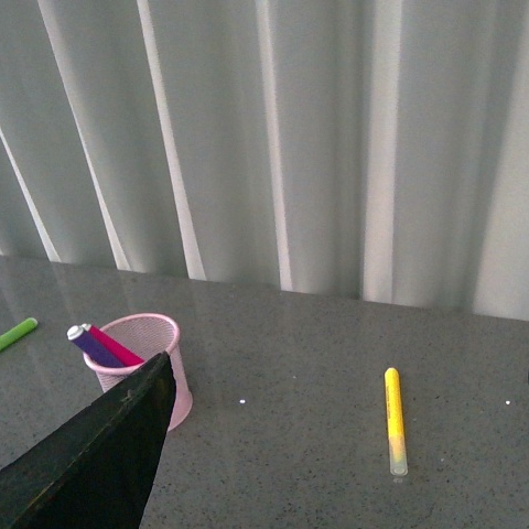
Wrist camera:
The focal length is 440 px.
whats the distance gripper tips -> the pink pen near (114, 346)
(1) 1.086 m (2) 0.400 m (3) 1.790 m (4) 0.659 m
(2) 0.400 m
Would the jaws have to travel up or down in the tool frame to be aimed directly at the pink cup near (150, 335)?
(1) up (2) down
(2) down
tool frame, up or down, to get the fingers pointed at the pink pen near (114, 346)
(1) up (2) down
(2) down
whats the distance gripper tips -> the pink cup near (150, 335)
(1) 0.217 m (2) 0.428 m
(2) 0.428 m
